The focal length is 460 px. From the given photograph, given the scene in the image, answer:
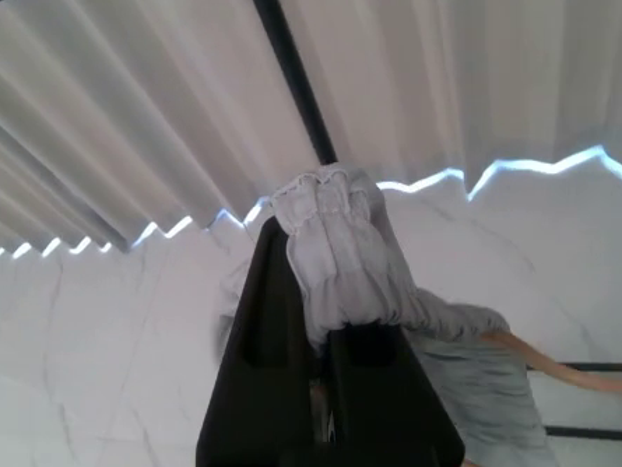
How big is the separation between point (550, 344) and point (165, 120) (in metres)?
1.206

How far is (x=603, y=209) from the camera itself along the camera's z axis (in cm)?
133.0

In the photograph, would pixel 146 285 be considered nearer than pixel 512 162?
No

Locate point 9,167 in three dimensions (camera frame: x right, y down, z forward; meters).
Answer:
(-1.109, -0.246, 1.549)

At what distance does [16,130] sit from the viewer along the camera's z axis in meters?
1.393

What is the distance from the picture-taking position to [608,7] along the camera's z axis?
1.064m

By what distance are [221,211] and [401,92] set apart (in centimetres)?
83.3

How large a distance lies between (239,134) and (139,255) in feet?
2.406

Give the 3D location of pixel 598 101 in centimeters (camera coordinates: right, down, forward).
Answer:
(74.4, -34.4, 125.7)

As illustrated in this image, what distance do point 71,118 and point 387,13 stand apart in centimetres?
98.6

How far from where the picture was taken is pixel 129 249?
72.82 inches

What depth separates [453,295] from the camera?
4.310ft

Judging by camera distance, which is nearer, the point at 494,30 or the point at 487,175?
the point at 494,30

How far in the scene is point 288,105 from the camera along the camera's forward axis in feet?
4.202

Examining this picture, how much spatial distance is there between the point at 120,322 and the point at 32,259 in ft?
2.506

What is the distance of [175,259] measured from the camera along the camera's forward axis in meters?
1.736

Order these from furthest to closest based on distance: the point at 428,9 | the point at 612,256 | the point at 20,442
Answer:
the point at 20,442
the point at 612,256
the point at 428,9

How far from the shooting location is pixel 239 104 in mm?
1325

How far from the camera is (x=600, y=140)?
1.358m

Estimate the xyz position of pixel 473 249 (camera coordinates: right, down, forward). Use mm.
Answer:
(470, 48, 1380)

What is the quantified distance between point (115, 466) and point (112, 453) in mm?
43

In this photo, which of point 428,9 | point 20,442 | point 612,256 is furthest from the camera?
point 20,442

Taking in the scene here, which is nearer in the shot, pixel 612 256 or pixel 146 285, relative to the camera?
pixel 612 256
